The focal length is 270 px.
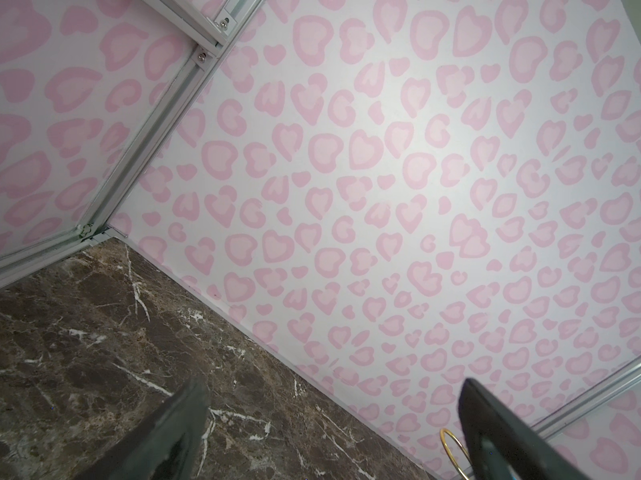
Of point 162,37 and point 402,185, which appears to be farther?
point 402,185

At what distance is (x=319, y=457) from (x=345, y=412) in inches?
6.68

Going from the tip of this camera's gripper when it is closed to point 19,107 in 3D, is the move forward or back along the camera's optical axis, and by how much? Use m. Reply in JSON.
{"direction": "forward", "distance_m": 0.195}

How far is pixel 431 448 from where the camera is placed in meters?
0.800

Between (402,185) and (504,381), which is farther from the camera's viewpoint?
(504,381)

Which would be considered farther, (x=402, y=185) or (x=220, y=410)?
(x=402, y=185)

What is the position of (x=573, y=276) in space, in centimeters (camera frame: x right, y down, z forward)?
(61.5, 8.3, 63.3)

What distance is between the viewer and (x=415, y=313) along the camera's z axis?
65.7cm

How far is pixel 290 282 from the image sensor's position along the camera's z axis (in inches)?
24.48

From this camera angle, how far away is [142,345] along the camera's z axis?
43.3 cm

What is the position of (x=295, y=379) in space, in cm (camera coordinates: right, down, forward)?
(-5.8, 30.8, 63.6)

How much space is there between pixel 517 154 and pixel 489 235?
0.551ft

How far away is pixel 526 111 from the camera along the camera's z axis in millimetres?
519

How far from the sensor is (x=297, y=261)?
606 mm

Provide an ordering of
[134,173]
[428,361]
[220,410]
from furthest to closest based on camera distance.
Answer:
[428,361] → [134,173] → [220,410]

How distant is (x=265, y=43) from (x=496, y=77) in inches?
17.01

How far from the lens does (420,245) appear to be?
60.3 cm

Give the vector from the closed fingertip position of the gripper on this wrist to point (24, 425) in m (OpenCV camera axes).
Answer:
(-0.310, 0.130, 0.195)

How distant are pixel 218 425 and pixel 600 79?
908 mm

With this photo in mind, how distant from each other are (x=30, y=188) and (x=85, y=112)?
12.5 centimetres

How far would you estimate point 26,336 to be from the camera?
1.116 feet

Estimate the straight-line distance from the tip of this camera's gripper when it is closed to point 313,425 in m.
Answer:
0.582

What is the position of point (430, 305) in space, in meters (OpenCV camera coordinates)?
(0.271, 0.151, 0.651)

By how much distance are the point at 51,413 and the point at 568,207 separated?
0.932 metres

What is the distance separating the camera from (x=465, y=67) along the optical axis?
1.619 feet

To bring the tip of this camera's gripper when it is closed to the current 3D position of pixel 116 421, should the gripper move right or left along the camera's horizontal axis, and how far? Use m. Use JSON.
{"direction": "left", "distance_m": 0.257}

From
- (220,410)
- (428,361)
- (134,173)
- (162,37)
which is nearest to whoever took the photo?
(162,37)
